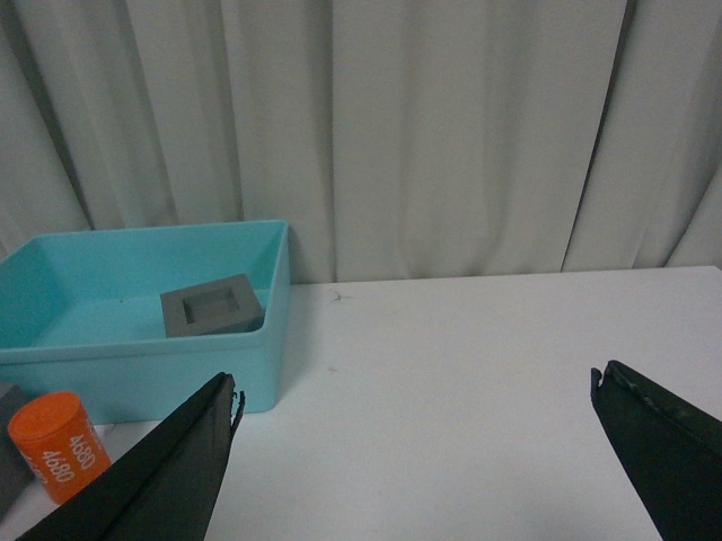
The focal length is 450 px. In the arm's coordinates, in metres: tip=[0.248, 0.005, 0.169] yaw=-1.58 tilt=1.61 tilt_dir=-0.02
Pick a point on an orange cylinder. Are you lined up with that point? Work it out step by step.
Orange cylinder: pixel (56, 445)
Where the gripper would land if lowered vertically: below the picture
Error right in the picture ≈ -0.232 m
Error up in the picture ≈ 0.149 m
Picture right, in the arm's axes = (cos(yaw), sin(yaw)) = (cos(-1.58), sin(-1.58)) = (-0.009, -1.000)
Picture up, in the arm's axes = (-sin(yaw), cos(yaw)) = (1.000, -0.009)
Move = error right × picture right + error up × picture up = -0.232 × (-0.009, -1.000) + 0.149 × (1.000, -0.009) = (0.151, 0.231) m
Goal = tip + move = (0.248, 0.005) + (0.151, 0.231) = (0.399, 0.236) m
Length of the move = √(0.151² + 0.231²) = 0.276 m
Lined up (within 0.02 m)? 0.276 ≥ 0.02, so no
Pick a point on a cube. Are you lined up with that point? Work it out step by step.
Cube: pixel (212, 308)
Where the gripper would land if lowered vertically: below the picture
Error right in the picture ≈ -0.166 m
Error up in the picture ≈ 0.313 m
Picture right, in the arm's axes = (cos(yaw), sin(yaw)) = (cos(-1.58), sin(-1.58)) = (-0.009, -1.000)
Picture up, in the arm's axes = (-sin(yaw), cos(yaw)) = (1.000, -0.009)
Move = error right × picture right + error up × picture up = -0.166 × (-0.009, -1.000) + 0.313 × (1.000, -0.009) = (0.314, 0.163) m
Goal = tip + move = (0.248, 0.005) + (0.314, 0.163) = (0.562, 0.168) m
Length of the move = √(0.314² + 0.163²) = 0.354 m
Lined up (within 0.02 m)? 0.354 ≥ 0.02, so no
